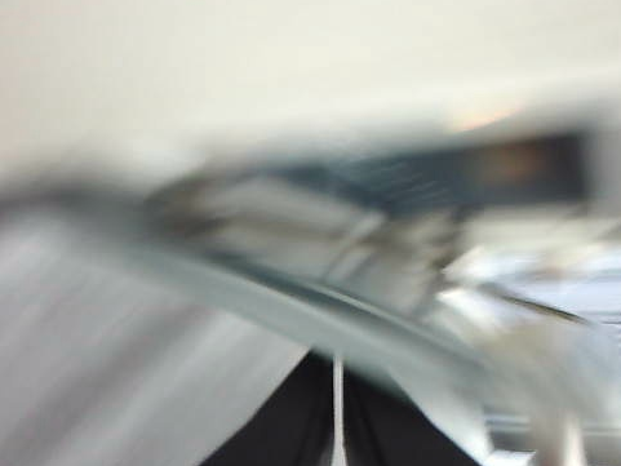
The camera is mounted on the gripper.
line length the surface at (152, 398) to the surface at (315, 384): 186mm
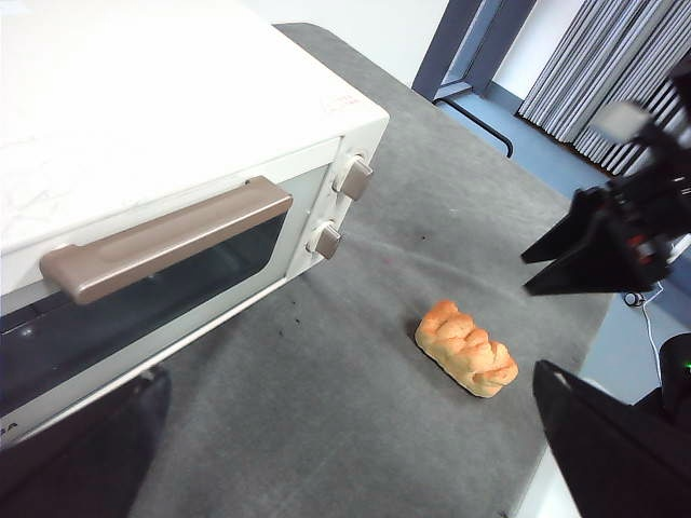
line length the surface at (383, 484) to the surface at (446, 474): 63mm
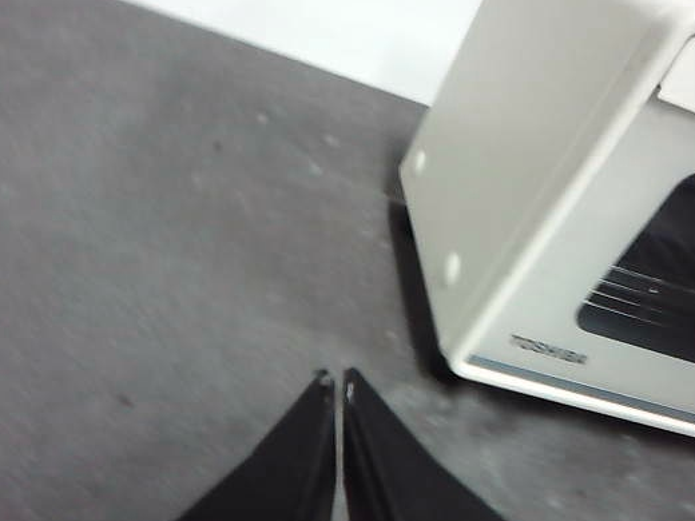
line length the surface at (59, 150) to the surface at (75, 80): 102mm
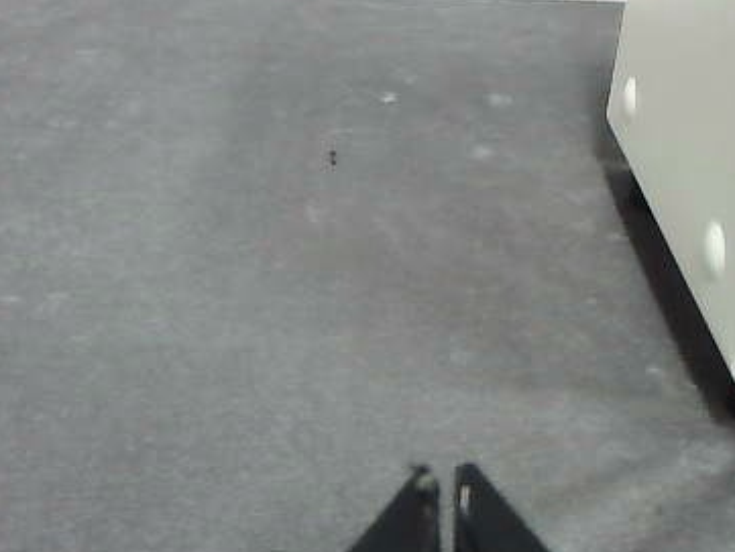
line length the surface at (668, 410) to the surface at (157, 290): 193mm
